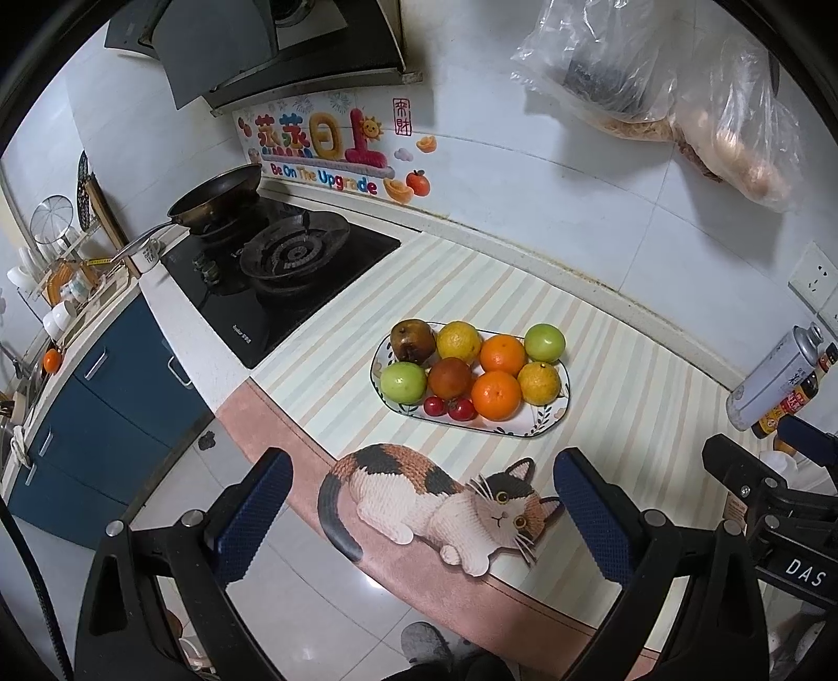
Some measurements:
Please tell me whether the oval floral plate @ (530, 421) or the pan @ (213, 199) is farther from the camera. The pan.
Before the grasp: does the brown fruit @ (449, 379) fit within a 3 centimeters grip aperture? No.
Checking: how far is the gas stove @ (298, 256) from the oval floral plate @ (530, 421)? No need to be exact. 55 centimeters.
